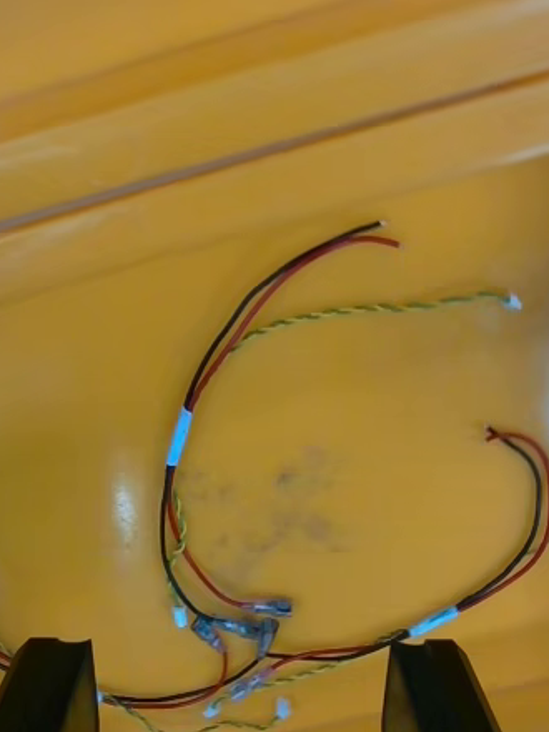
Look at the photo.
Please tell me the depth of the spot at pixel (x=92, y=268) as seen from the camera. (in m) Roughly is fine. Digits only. 0.14
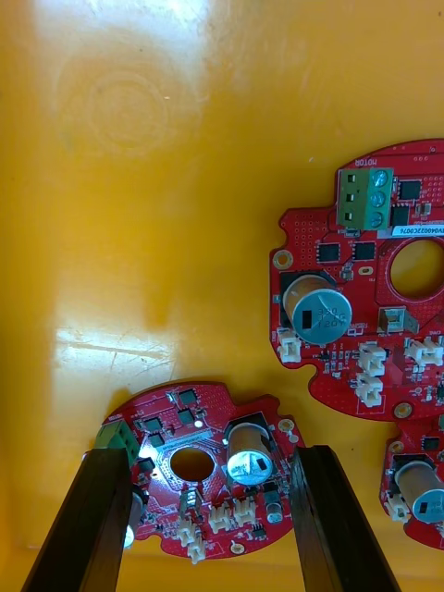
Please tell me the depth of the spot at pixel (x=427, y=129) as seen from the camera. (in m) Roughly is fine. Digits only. 0.10
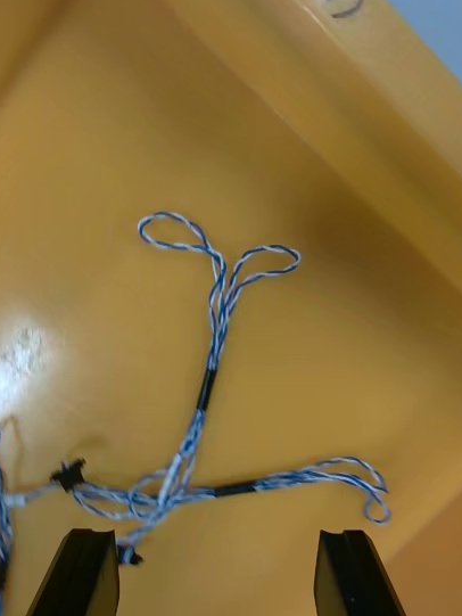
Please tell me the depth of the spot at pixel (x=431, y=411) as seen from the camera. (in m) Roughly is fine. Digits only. 0.21
